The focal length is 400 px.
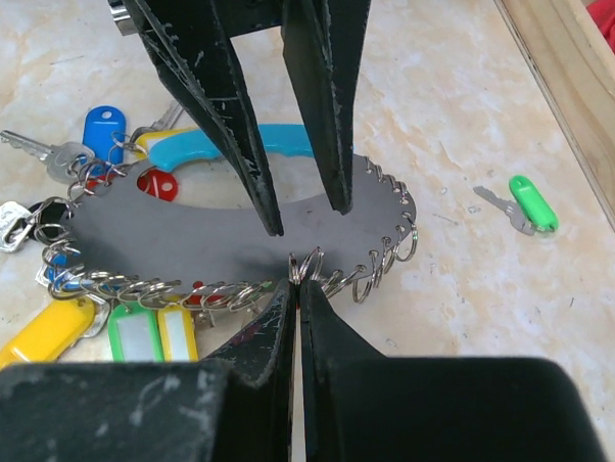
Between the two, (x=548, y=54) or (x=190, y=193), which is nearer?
(x=190, y=193)

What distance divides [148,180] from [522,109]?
299 mm

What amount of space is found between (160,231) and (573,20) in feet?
1.139

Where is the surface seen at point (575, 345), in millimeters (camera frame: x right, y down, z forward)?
(177, 76, 258)

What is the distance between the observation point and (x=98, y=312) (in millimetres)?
199

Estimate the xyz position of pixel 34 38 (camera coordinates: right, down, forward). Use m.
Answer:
(-0.173, -0.122, 0.254)

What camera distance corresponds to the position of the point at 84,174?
0.221m

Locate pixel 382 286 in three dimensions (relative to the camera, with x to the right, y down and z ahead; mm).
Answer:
(46, 34, 243)

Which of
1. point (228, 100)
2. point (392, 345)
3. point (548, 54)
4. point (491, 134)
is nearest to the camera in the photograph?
point (228, 100)

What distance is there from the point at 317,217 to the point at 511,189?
0.622ft

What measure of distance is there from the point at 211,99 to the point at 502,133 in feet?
0.911

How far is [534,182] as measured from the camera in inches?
11.96

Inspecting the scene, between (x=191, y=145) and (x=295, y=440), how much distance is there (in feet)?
0.597

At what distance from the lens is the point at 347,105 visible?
12.3 centimetres

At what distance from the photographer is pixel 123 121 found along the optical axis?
24.3 cm

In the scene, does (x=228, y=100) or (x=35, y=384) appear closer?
(x=35, y=384)

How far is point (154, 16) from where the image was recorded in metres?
0.093

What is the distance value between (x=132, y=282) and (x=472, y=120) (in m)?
0.273

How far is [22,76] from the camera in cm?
24.2

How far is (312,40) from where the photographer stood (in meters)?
0.111

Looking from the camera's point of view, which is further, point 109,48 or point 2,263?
point 109,48

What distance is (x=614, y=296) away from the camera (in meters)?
0.280

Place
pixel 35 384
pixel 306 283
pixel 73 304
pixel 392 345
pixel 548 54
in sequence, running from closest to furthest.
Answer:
pixel 35 384
pixel 306 283
pixel 73 304
pixel 392 345
pixel 548 54
